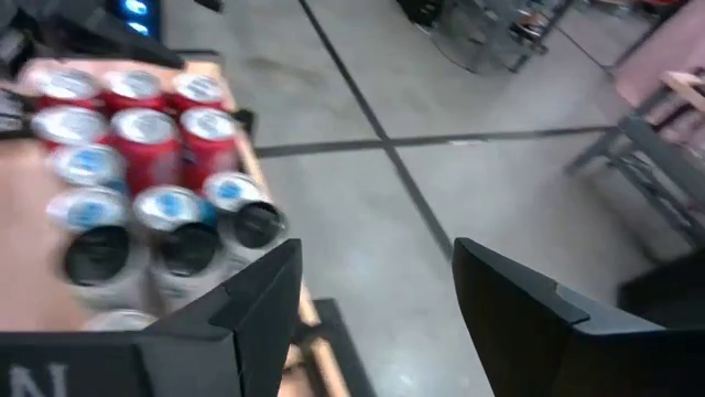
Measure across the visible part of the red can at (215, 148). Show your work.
True span ≈ 6.1 cm
Endpoints: (183, 149), (235, 148)
Span in pixels = √((235 - 183)² + (149 - 148)²) = 52 px
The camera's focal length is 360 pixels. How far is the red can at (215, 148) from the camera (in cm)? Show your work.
Distance from the camera = focal length × true span / span in pixels = 360 × 6.1 / 52 = 42.2 cm
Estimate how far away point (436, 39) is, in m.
3.21
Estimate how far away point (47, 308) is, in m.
0.42
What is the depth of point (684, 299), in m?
1.61
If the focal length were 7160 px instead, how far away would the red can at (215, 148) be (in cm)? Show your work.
Distance from the camera = focal length × true span / span in pixels = 7160 × 6.1 / 52 = 839.9 cm
